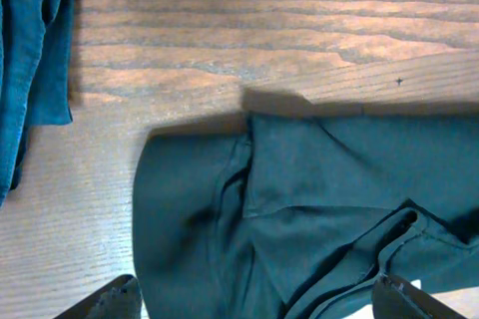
- fingers to the black fabric located at (x=298, y=206) forward along the gripper's axis: 14.2 cm
- the black fabric located at (x=298, y=206) L-R distance from jaws: right 3.2 cm
